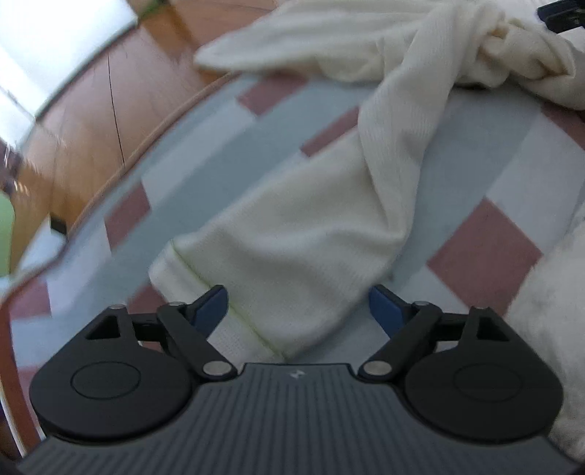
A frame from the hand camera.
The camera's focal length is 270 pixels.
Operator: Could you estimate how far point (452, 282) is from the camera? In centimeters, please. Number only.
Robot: 15.3
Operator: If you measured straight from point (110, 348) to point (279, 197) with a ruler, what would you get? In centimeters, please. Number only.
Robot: 13.6
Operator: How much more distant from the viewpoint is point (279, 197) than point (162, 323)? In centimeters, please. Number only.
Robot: 9.3
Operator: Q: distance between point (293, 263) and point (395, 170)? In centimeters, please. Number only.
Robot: 9.0
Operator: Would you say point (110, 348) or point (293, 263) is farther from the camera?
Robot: point (293, 263)
